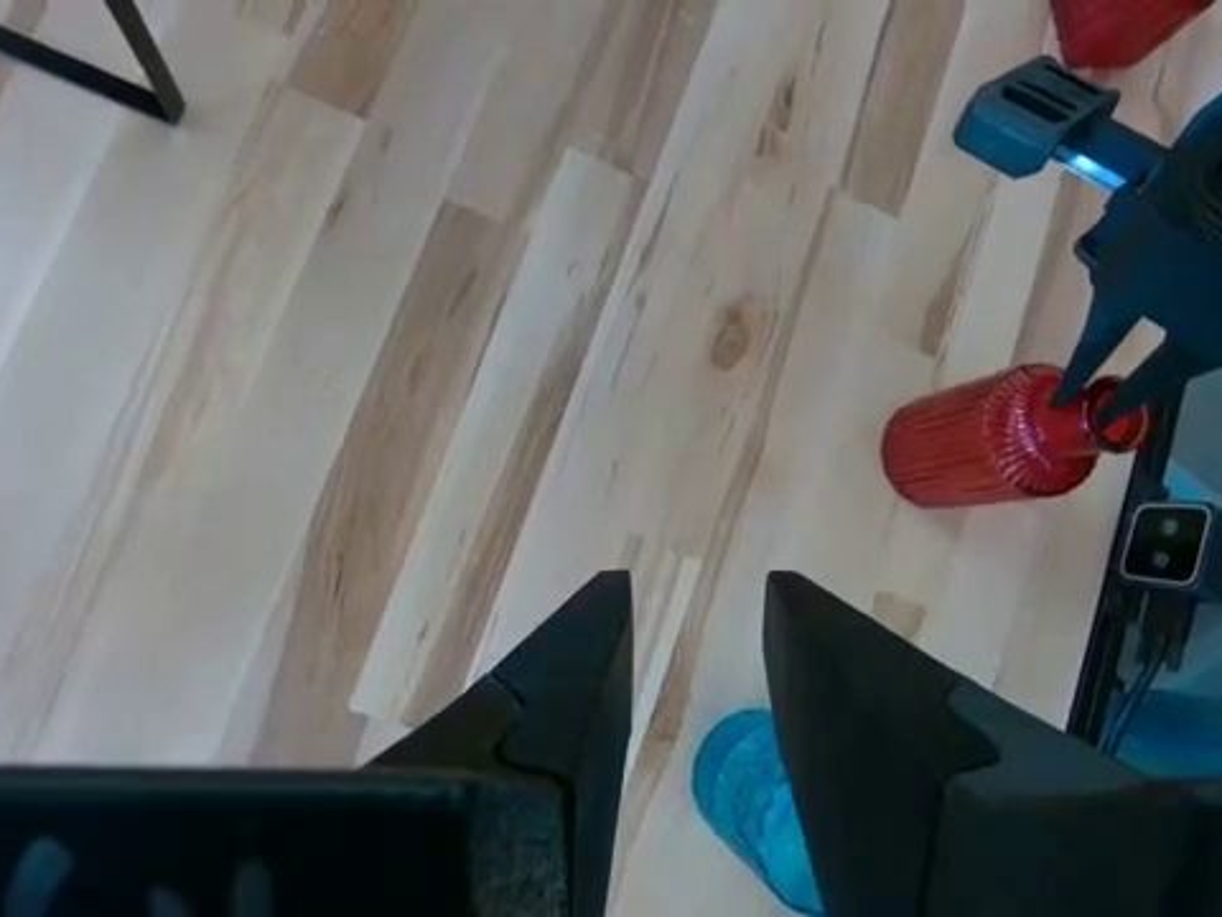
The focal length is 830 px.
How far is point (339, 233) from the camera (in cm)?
36.9
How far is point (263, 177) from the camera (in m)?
0.363
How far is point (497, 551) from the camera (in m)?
0.378
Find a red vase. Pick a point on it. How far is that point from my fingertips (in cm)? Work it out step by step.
Where the fingertips would meet: at (710, 609), depth ≈ 11.0 cm
Red vase: at (981, 444), depth ≈ 34.8 cm
Forward = object depth - fingertip depth = 34.8 - 11.0 = 23.8 cm
Right of the fingertips ≈ 13.7 cm
Down from the fingertips ≈ -2.8 cm
Straight-line distance = √(forward² + right² + down²) = √(23.8² + 13.7² + (-2.8)²) = 27.6 cm
